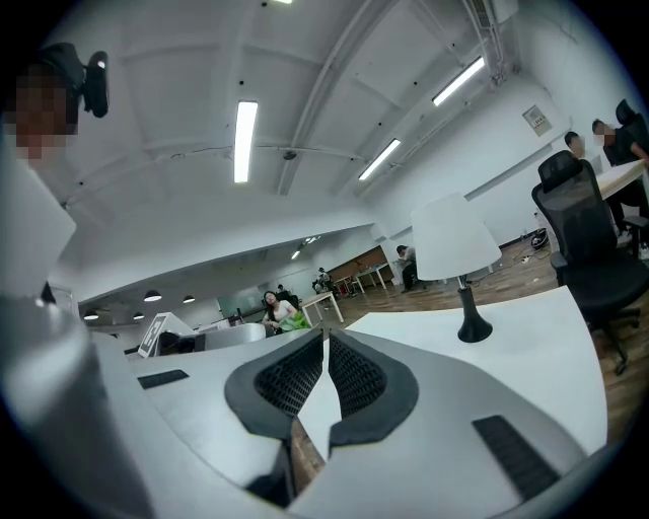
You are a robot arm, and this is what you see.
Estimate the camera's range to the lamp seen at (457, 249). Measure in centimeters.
25.1 cm
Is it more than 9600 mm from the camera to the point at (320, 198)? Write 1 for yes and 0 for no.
0
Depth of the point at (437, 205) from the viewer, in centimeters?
29.6 cm
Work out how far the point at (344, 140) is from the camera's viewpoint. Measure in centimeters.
275.1 cm
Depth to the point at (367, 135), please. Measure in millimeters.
2751 mm
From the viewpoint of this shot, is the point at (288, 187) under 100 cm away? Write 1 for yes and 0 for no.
0
